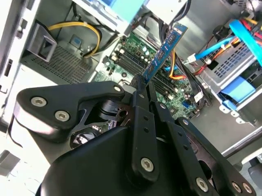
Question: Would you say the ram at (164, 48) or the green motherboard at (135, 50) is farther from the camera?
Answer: the green motherboard

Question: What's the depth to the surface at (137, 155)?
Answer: 68 millimetres

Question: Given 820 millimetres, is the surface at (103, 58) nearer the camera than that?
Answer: yes

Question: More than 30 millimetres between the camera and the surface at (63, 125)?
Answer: yes

